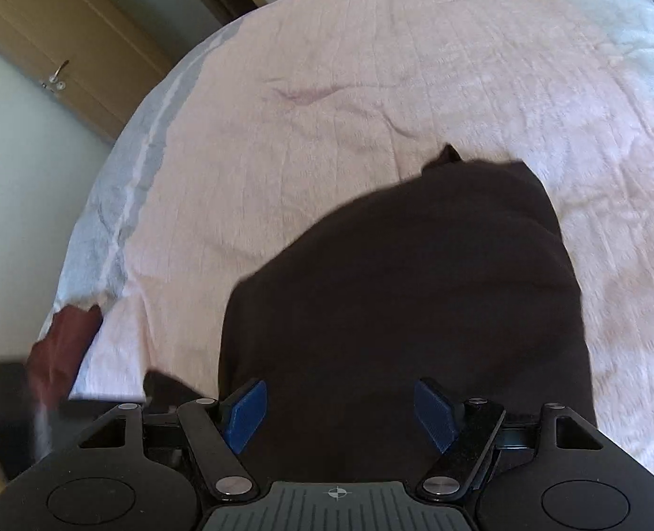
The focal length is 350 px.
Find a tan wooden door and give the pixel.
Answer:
(55,43)

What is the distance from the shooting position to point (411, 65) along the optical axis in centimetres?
45.9

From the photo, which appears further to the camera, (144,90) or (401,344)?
(144,90)

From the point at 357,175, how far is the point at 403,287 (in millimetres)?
183

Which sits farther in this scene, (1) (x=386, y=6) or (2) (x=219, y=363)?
(1) (x=386, y=6)

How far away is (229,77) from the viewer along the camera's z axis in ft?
2.279

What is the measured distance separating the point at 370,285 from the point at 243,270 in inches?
7.57

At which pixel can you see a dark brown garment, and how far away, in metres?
[404,303], 0.243 metres

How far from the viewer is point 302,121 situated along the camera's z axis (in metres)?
0.493

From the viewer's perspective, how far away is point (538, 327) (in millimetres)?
195

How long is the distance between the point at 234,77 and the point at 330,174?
46.6 cm

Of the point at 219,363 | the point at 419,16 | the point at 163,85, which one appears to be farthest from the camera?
the point at 163,85

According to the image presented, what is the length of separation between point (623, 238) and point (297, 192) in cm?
35.3

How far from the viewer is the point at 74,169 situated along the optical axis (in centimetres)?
127.8

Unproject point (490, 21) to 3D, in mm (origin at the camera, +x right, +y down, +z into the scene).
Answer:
(264, -421, 443)

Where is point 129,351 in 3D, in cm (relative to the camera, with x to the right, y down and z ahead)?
(-28.1, 11.4, 43.4)

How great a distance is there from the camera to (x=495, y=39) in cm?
41.4

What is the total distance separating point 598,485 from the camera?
0.041 meters

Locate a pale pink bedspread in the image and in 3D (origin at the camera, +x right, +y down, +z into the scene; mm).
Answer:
[385, 67], at (86, -310, 481)

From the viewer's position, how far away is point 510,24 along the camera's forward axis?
1.374ft
